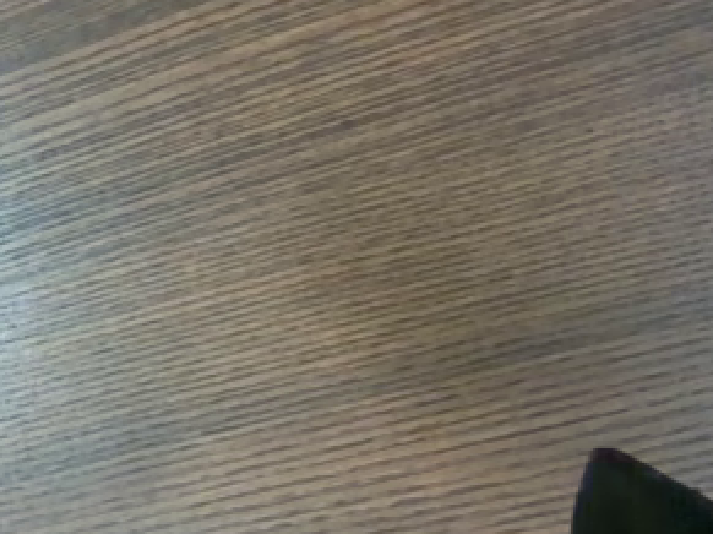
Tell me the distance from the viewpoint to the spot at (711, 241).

about 0.190 metres

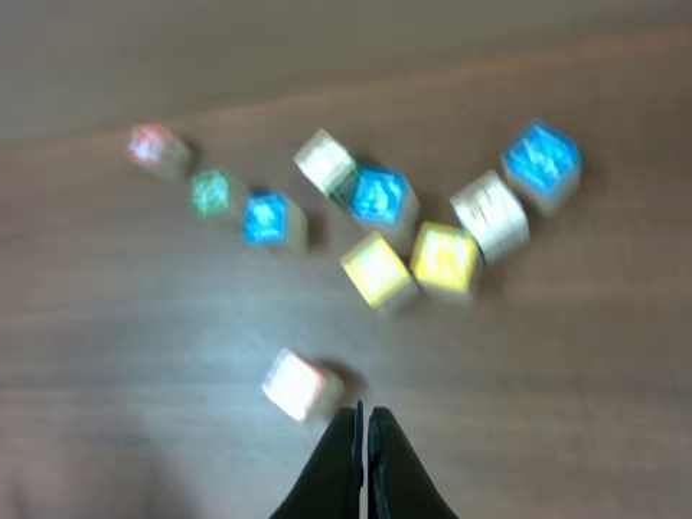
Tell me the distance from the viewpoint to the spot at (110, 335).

about 0.379 metres

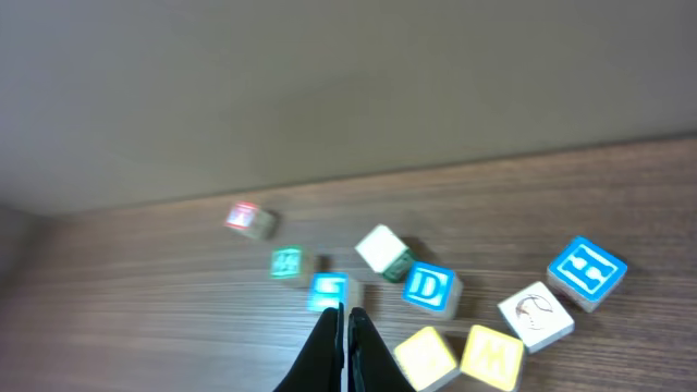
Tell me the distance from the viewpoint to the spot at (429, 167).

about 0.327 metres

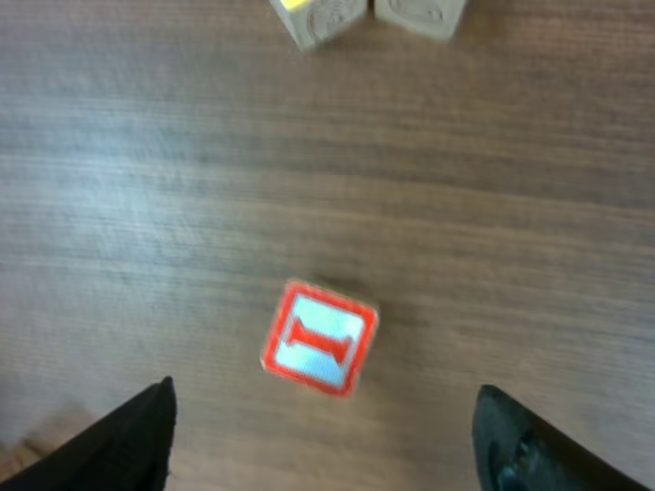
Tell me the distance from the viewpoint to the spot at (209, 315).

about 0.172 metres

